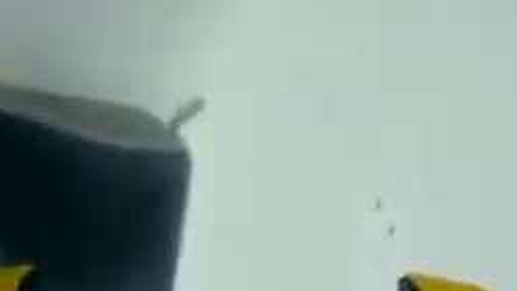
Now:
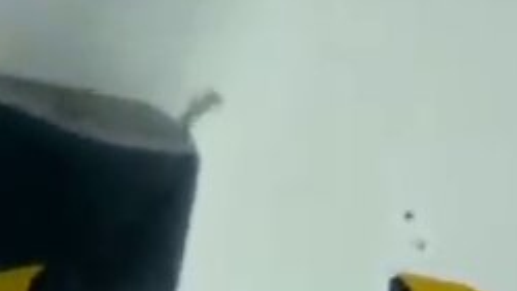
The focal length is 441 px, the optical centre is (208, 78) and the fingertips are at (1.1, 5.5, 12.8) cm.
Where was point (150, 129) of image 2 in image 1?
[143, 133]
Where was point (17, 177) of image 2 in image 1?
[28, 179]
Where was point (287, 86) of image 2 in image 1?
[264, 91]
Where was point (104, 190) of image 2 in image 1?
[104, 188]
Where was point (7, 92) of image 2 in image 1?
[14, 102]
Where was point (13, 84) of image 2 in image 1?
[19, 94]
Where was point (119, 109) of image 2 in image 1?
[114, 115]
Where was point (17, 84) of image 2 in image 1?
[22, 94]
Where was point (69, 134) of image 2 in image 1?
[72, 138]
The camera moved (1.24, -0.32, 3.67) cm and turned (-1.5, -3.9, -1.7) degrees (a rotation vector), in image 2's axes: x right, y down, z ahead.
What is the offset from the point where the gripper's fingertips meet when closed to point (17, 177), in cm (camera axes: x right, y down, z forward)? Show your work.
In image 1: (28, 179)
Lens distortion: significant, but it mostly cancels in the depth
Corrected for the turn = (28, 179) rotated by (1.5, 3.9, 1.7) degrees = (60, 160)
Parallax in x = 60 - 17 = 43 px
Pixels from centre = 60 - 208 = -148 px
Depth = (focal length × move right - pixels from centre × move ahead) / parallax = (441 × 1.24 - (-148) × 3.67) / 43 = (546.84 - (-543.16)) / 43 = 1090 / 43 = 25.3 cm
Right of the camera ≈ -12.0 cm
Down from the camera ≈ 6.2 cm
Offset = (right, down, depth) - fingertips = (-12.0, 6.2, 25.3) - (1.1, 5.5, 12.8) = (-13.1, 0.7, 12.5) cm
Between the fingers? no
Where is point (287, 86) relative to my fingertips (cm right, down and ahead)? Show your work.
In image 1: (264, 91)
Lens distortion: small
Corrected for the turn = (264, 91) rotated by (1.5, 3.9, 1.7) degrees = (295, 82)
Parallax in x = 295 - 287 = 8 px, too small to triangulate
Estimated depth ≈ 37.9 cm
Right of the camera = (x - centre x) × depth / focal length = (287 - 208) × 37.9 / 441 = 6.8 cm
Down from the camera = (y - centre y) × depth / focal length = (86 - 78) × 37.9 / 441 = 0.7 cm
Offset = (right, down, depth) - fingertips = (6.8, 0.7, 37.9) - (1.1, 5.5, 12.8) = (5.7, -4.8, 25.1) cm
Between the fingers? no
